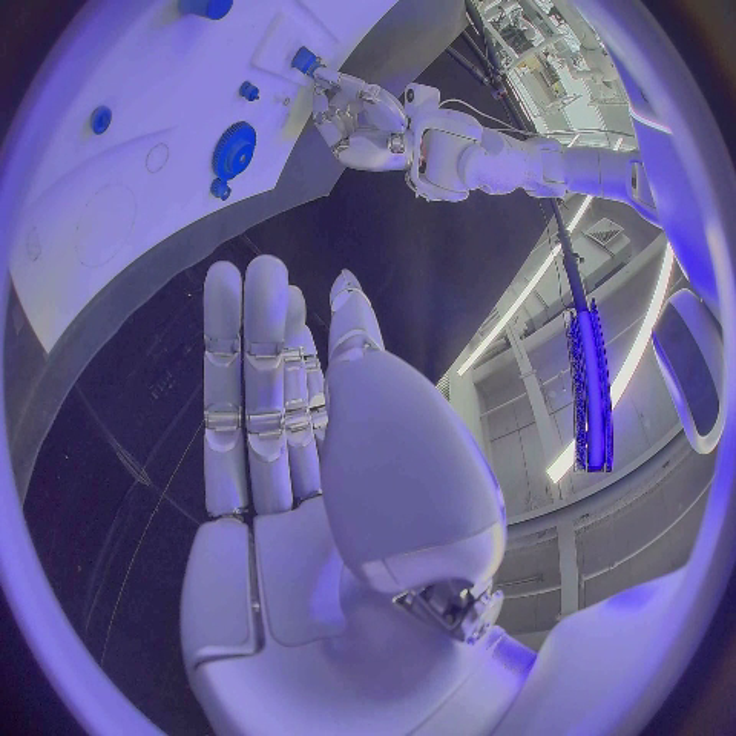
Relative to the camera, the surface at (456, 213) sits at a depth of 36.8 inches.
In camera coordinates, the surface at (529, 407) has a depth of 86.0 inches.
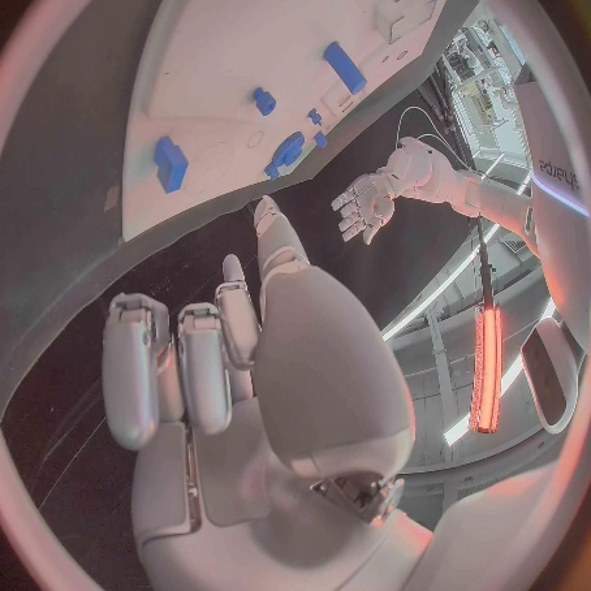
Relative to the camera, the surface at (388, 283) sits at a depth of 49.5 inches.
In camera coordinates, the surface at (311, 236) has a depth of 44.2 inches.
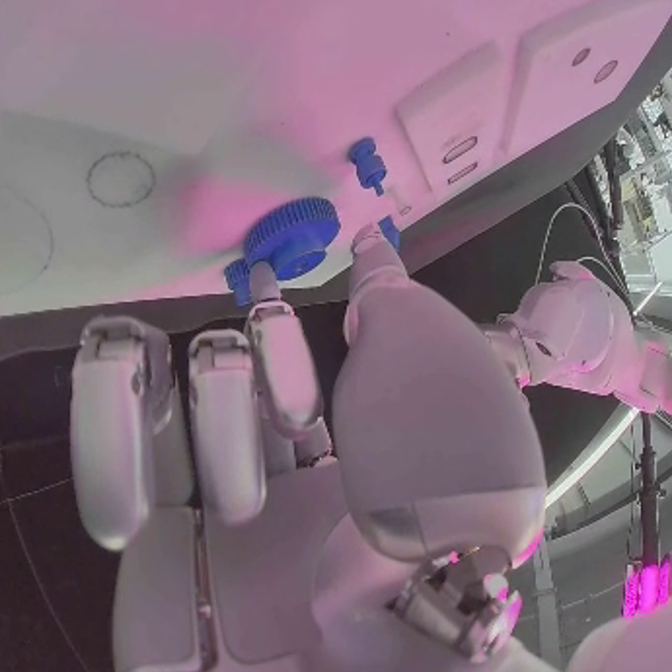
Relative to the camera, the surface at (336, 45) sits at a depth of 2.3 inches.
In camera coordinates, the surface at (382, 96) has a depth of 3.3 inches.
